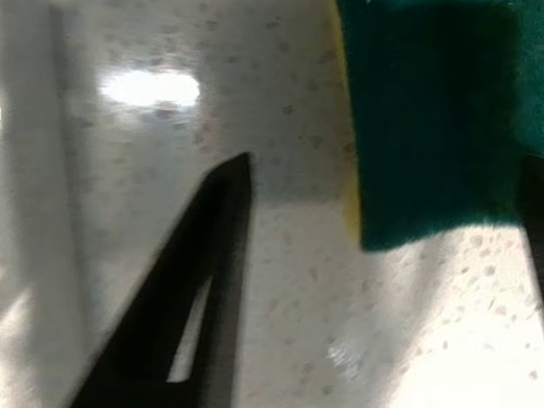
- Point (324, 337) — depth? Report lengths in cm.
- About 21.1 cm
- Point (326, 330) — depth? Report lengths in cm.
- About 21.1 cm
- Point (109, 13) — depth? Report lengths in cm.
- About 17.4 cm
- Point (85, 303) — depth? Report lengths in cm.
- About 19.5 cm
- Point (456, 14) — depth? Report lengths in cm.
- About 16.1 cm
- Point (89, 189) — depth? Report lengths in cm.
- About 18.9 cm
